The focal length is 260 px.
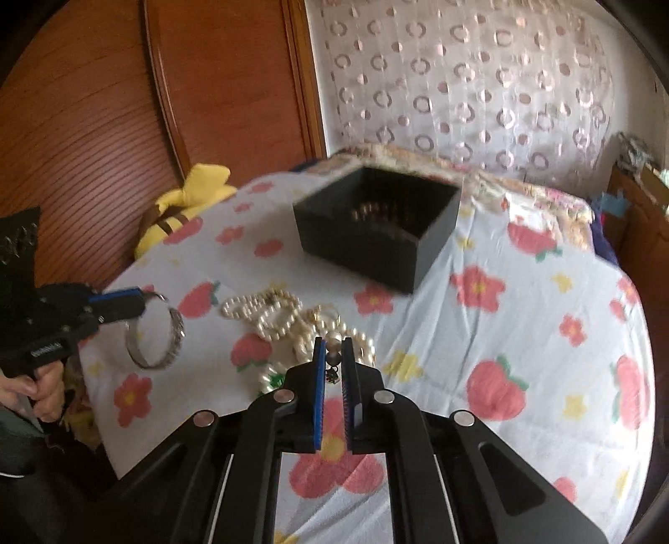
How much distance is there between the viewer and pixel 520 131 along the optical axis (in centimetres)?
122.3

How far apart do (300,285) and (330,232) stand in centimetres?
5.7

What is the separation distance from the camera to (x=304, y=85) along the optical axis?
1.02 m

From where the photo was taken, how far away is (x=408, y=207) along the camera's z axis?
11.30 inches

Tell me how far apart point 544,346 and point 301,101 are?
1.36 metres

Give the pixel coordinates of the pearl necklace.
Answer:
(292, 318)

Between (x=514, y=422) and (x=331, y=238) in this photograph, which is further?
(x=331, y=238)

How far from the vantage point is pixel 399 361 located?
171 mm

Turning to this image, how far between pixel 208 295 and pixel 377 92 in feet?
6.84

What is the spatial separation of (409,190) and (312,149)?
1.21 meters

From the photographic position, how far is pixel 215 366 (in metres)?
0.18

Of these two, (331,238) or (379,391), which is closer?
(379,391)

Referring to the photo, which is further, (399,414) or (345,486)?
(345,486)

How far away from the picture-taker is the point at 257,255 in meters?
0.28

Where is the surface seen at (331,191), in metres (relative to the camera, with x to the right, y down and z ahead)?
(-0.002, -0.099, 0.269)

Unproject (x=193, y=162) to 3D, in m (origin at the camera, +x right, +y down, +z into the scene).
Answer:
(-0.493, -0.421, 0.744)

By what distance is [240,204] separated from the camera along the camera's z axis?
396 millimetres

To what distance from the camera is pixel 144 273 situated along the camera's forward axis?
0.964 ft
